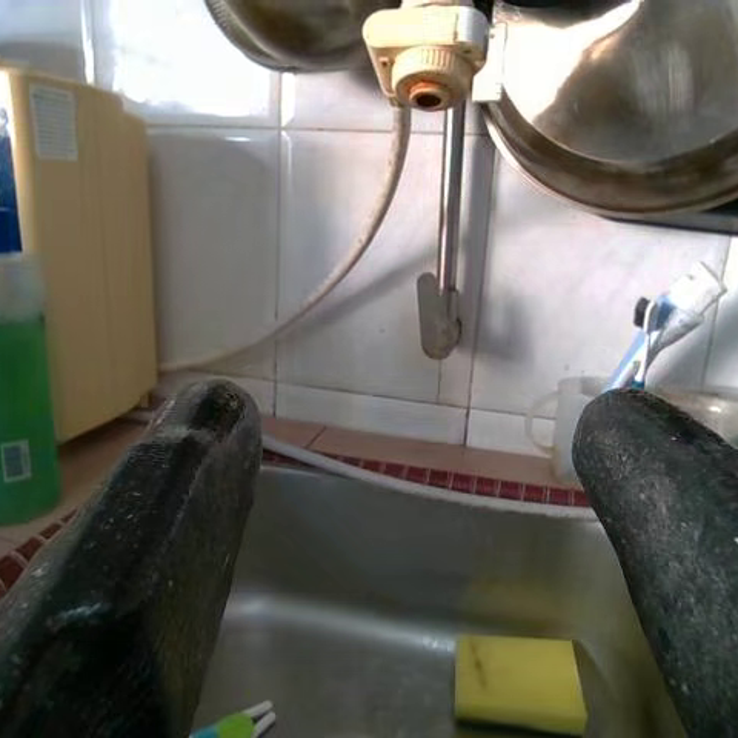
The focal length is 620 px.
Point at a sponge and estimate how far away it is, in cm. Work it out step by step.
Position in the image: (518, 686)
Edges: (453, 681), (582, 689)
Span in pixels = √((582 − 453)² + (689 − 681)²) = 129 px
Physical span ≈ 9.6 cm
Depth = focal length × physical span ÷ span in pixels = 620 × 9.6 ÷ 129 = 46.1 cm
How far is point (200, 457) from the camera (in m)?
0.07
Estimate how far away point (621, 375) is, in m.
0.47
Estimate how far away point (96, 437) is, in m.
0.53
